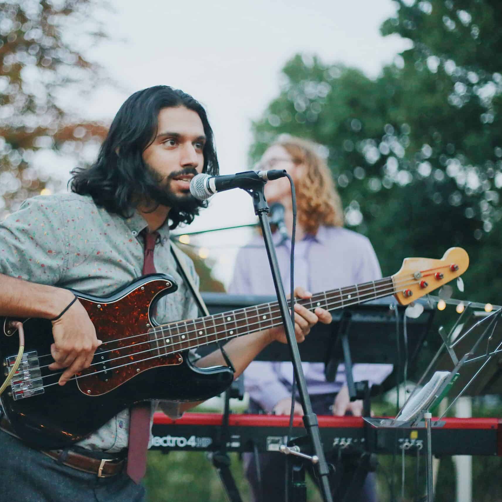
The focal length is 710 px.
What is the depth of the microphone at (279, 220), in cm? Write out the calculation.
Opposite edges: (275, 202), (280, 242)
Real span parallel to the image plane ≈ 21.1 cm
Span in the image = √((280 − 275)² + (242 − 202)²) = 40 px
Distance = focal length × real span / span in the image = 710 × 21.1 / 40 = 374.5 cm
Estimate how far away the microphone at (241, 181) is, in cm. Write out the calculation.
Opposite edges: (190, 182), (284, 176)
Real span parallel to the image plane ≈ 32.8 cm
Span in the image = √((284 − 190)² + (182 − 176)²) = 94 px
Distance = focal length × real span / span in the image = 710 × 32.8 / 94 = 247.7 cm
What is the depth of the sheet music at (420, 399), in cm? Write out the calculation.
Opposite edges: (448, 371), (401, 422)
Real span parallel to the image plane ≈ 25.0 cm
Span in the image = √((448 − 401)² + (422 − 371)²) = 69 px
Distance = focal length × real span / span in the image = 710 × 25.0 / 69 = 257.2 cm
